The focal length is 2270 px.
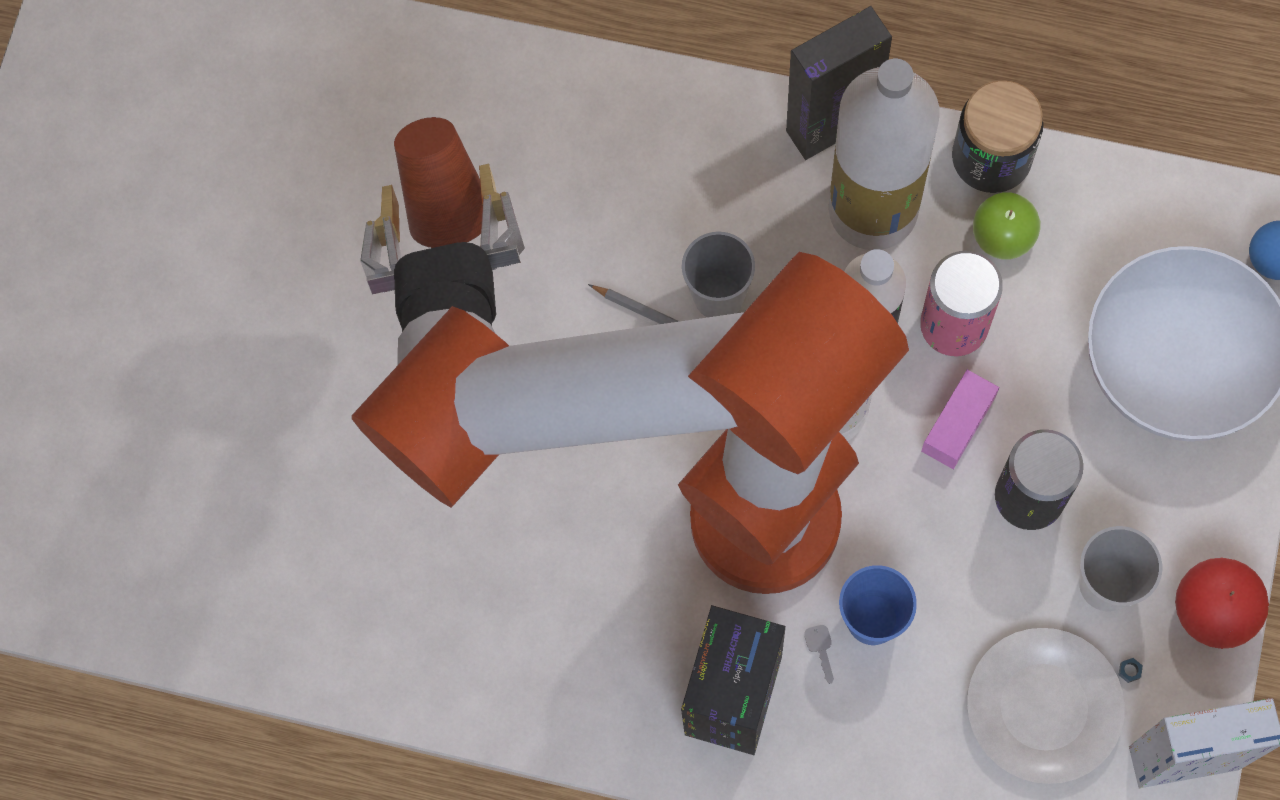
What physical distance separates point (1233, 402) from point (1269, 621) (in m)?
0.899

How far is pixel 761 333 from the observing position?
1.572 m

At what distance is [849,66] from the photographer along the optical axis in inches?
81.74

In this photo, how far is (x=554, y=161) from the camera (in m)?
2.249

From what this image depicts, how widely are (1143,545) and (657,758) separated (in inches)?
18.95

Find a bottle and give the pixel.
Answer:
(882, 155)

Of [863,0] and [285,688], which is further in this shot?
[863,0]

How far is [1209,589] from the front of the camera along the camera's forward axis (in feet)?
6.659

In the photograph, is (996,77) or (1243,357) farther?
(996,77)

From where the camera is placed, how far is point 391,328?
7.238 ft

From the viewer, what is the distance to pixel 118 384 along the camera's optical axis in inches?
86.64

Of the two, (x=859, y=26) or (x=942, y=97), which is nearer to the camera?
(x=859, y=26)

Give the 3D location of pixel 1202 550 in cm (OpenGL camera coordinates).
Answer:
(52.4, -14.0, -211.4)

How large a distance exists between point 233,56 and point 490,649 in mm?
665

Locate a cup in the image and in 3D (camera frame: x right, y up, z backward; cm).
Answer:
(718, 272), at (7.6, 12.4, -219.9)

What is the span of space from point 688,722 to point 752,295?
44.2 cm

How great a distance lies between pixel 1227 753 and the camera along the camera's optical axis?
1.884 metres

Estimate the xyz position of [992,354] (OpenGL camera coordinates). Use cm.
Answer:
(33.8, 4.4, -217.5)

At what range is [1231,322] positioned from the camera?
2.156 meters
